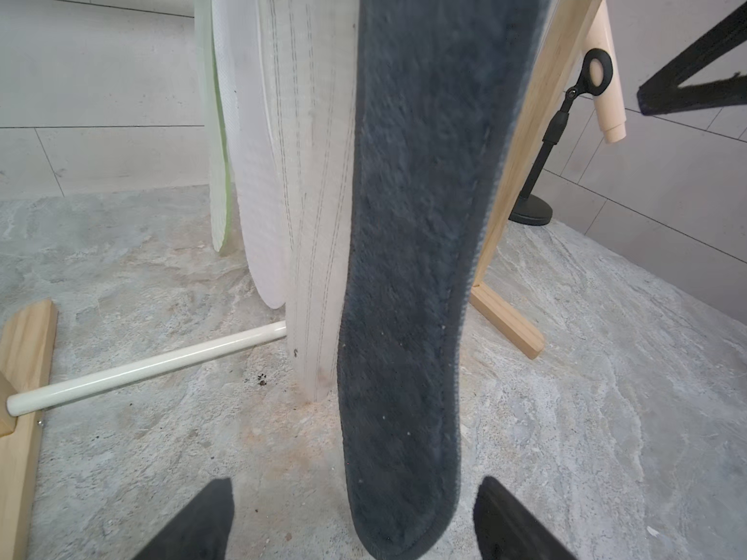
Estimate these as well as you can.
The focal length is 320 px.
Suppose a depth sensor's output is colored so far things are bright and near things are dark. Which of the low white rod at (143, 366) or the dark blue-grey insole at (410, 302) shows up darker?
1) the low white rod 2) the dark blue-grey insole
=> 2
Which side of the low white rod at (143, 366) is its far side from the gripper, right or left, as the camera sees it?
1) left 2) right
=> 1
